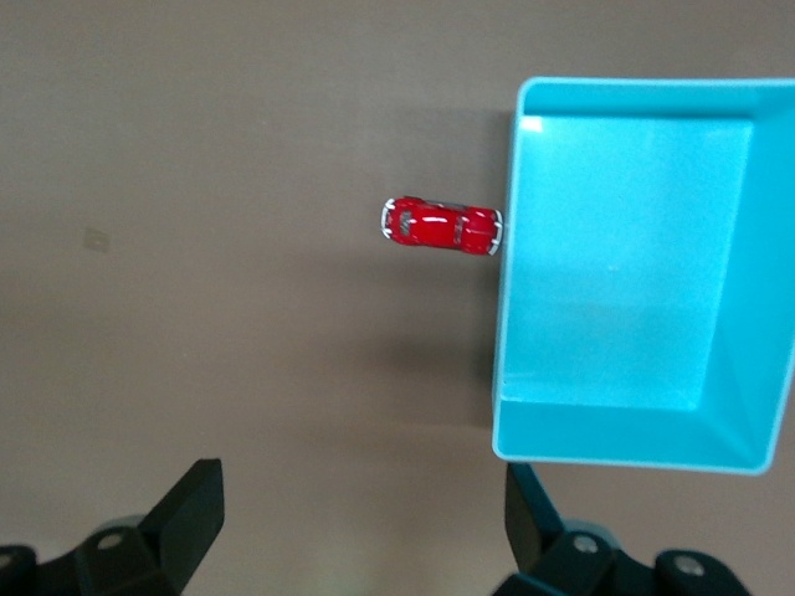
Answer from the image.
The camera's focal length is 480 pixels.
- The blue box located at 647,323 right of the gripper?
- Yes.
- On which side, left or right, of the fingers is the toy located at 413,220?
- Hmm, right.
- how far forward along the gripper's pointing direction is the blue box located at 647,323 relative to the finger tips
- I'd say 328 millimeters.
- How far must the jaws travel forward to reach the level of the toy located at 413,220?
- 304 millimeters from the fingertips.
